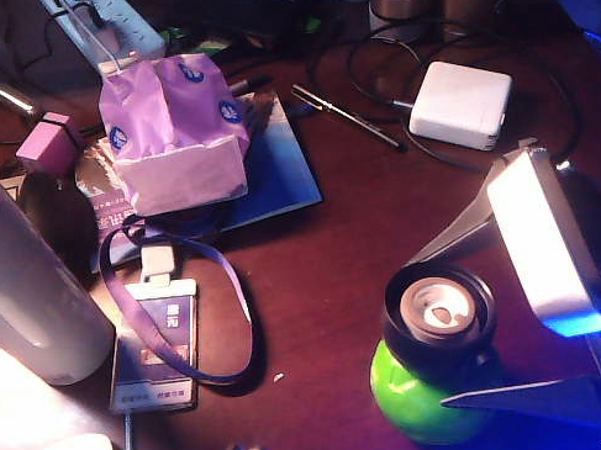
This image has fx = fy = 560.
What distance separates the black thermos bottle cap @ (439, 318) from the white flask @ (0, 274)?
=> 24.4 centimetres
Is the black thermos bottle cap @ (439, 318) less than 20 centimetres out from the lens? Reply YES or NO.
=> NO
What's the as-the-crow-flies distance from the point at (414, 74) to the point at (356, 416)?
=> 36.3 centimetres
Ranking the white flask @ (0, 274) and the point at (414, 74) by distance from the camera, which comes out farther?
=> the point at (414, 74)
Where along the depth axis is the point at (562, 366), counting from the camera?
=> 39.8 centimetres
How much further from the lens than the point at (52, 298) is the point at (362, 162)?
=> 17.2 centimetres
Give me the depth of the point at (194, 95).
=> 48.1 centimetres
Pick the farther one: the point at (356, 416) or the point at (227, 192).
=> the point at (227, 192)
